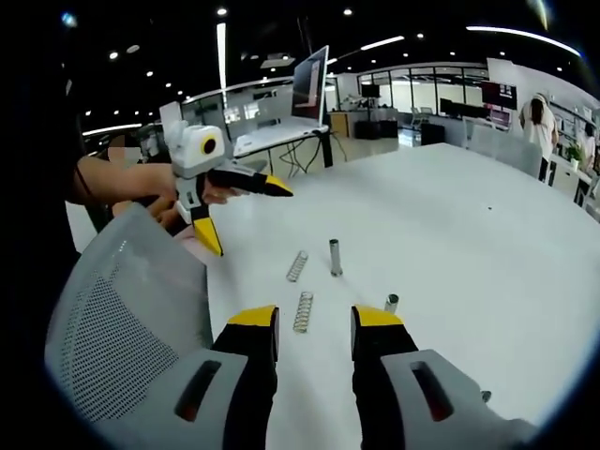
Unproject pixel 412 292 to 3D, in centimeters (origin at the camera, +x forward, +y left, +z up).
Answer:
(21.7, -13.2, -9.1)

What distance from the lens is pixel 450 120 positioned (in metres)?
3.069

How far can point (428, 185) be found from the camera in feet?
1.532

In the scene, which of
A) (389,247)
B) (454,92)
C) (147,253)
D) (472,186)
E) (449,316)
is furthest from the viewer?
(454,92)

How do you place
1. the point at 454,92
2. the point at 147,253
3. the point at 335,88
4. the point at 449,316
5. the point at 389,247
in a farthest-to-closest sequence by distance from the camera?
the point at 335,88, the point at 454,92, the point at 389,247, the point at 147,253, the point at 449,316

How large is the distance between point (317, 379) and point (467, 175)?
2.321 ft

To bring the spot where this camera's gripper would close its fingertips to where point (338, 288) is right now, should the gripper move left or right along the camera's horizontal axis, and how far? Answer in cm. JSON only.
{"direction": "right", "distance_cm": 3.5}

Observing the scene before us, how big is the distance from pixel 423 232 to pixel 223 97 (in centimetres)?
579.0

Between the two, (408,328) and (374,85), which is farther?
(374,85)

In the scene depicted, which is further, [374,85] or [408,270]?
[374,85]

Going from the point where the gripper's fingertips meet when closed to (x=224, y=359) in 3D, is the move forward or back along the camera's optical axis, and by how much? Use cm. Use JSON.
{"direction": "back", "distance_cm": 6.9}

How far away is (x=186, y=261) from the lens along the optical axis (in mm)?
285

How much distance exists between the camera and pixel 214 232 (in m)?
0.202

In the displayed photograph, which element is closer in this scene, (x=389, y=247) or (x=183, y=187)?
(x=183, y=187)

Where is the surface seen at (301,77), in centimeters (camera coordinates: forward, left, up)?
(58.9, 2.7, 52.8)

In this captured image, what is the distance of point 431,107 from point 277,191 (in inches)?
228.84

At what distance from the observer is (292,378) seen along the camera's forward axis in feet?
0.499

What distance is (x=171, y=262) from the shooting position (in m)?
0.249

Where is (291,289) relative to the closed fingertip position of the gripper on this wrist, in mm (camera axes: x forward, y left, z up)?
(132, 28, -30)

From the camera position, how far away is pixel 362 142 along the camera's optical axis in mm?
4251

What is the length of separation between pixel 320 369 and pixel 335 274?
0.134 m

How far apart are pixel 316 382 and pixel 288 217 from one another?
1.080 feet

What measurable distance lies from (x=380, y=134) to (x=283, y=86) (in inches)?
116.42

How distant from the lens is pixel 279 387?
0.470ft

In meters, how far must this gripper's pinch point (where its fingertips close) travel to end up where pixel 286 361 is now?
0.100

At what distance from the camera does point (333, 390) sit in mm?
136

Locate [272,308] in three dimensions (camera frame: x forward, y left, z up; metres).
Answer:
(0.103, 0.021, -0.049)
